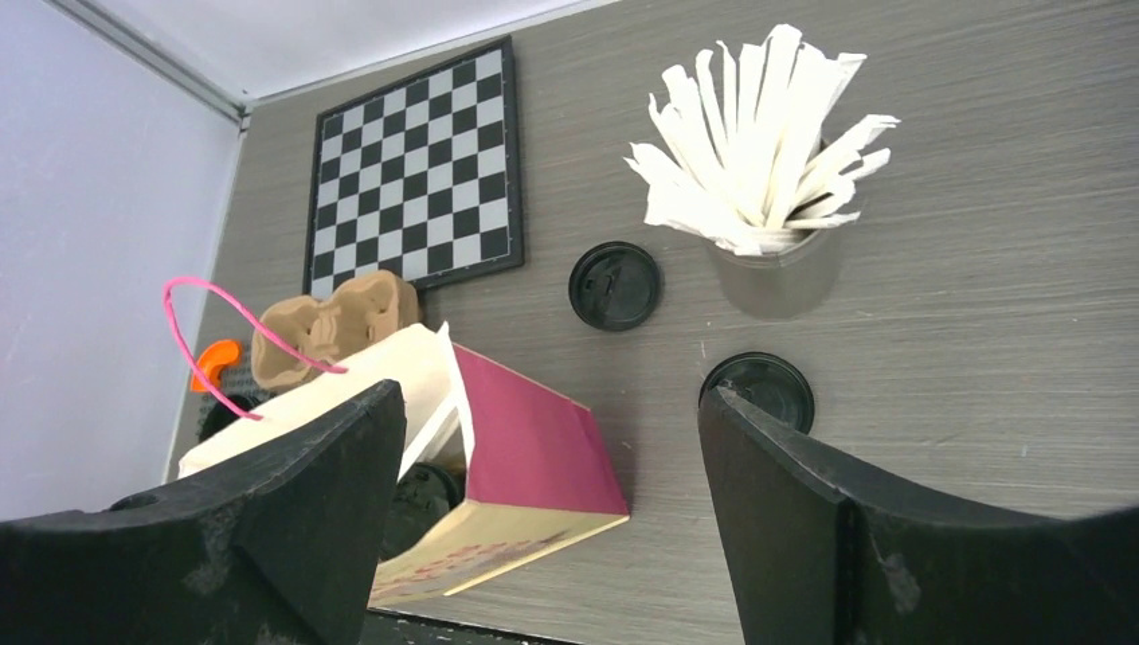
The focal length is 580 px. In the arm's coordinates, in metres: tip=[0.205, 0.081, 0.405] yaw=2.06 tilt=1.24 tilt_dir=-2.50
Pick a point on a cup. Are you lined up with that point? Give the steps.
Cup: pixel (777, 285)
Where the gripper would land if it went straight down: (741, 490)
Offset right in the image ≈ 0.051 m
Offset up in the image ≈ 0.139 m
Image right, in the arm's axes = (cos(yaw), sin(yaw)) = (cos(2.06), sin(2.06)) = (-0.470, 0.883)
Image up, in the arm's axes = (-sin(yaw), cos(yaw)) = (-0.883, -0.470)
Move = offset right · image right + offset up · image up = 0.051 · (-0.470, 0.883) + 0.139 · (-0.883, -0.470) = (-0.147, -0.020) m
New position = tip + move = (0.205, 0.081) + (-0.147, -0.020) = (0.058, 0.061) m
Distance to move = √((-0.147)² + (-0.020)²) = 0.148 m
Lined up (within 0.02 m)? 0.148 ≥ 0.02, so no
